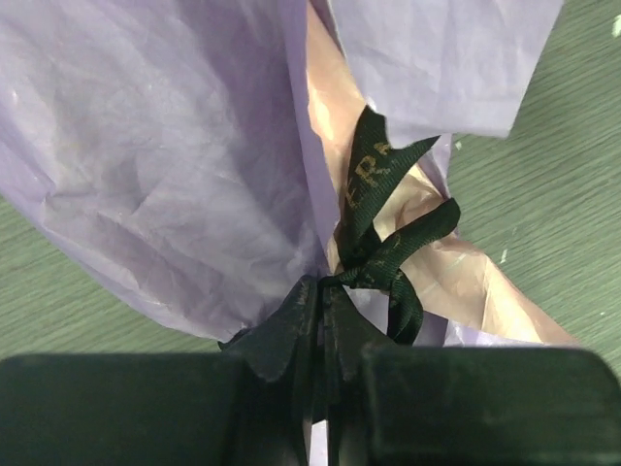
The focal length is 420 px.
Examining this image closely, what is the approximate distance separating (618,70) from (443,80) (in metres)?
0.103

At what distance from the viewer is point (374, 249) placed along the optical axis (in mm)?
134

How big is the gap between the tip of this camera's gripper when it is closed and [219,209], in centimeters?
4.7

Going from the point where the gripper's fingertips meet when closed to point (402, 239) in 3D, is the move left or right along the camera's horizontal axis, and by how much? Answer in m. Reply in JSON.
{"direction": "right", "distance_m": 0.026}

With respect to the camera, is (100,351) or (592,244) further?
(592,244)

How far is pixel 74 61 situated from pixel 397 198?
115 mm

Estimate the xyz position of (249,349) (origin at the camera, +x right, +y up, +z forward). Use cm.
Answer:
(-1.2, -2.3, 8.2)

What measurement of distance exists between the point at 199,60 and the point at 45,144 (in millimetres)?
59

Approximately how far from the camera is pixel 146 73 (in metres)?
0.143

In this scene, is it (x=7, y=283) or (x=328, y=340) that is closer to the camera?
(x=328, y=340)

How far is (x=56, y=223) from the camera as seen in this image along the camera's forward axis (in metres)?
0.148

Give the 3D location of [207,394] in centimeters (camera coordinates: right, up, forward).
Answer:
(-0.8, -1.2, 3.2)

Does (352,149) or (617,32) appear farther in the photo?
(617,32)

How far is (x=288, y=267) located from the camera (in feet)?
0.549

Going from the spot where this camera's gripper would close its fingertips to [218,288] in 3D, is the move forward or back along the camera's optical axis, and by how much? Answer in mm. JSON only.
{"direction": "forward", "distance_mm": 19}

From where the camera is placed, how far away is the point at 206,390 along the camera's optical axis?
3.2cm

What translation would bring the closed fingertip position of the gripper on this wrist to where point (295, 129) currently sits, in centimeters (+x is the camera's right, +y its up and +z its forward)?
(-0.8, 5.7, 0.5)

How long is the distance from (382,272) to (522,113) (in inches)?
3.87

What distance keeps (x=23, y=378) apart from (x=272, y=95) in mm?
132

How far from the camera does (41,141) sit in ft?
0.466

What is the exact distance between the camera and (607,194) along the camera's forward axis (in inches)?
7.41

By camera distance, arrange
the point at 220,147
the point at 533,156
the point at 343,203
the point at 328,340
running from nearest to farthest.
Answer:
1. the point at 328,340
2. the point at 343,203
3. the point at 220,147
4. the point at 533,156

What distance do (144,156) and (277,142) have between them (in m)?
0.048

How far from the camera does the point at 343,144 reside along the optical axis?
135 millimetres

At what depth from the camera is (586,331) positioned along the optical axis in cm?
21.1

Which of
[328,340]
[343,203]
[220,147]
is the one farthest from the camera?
[220,147]

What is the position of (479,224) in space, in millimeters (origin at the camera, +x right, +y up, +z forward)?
(75, 4, 182)
